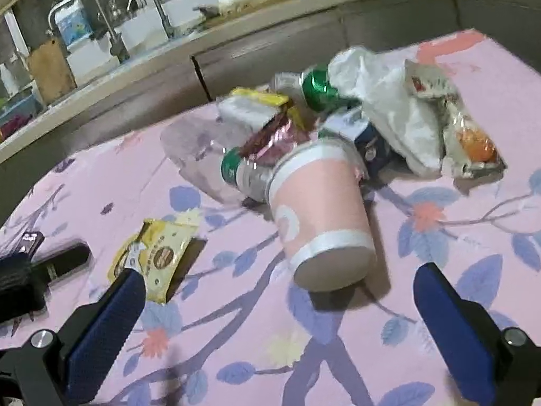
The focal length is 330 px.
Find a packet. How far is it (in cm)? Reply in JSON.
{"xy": [156, 253], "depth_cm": 27.5}
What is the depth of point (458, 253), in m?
0.188
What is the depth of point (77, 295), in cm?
29.1
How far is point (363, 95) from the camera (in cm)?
23.3
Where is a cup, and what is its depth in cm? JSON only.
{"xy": [314, 198], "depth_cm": 19.8}
